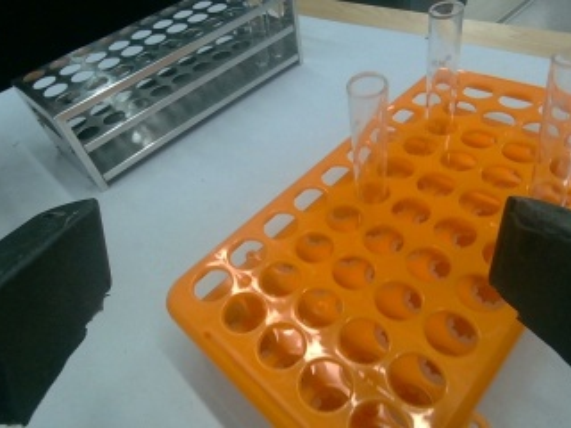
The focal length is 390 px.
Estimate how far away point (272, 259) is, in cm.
18.0
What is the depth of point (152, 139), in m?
0.33
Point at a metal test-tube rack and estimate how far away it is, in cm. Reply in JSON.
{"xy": [122, 93], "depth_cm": 31.5}
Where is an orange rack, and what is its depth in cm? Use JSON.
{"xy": [341, 307], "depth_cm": 15.8}
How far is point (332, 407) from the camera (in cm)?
13.5
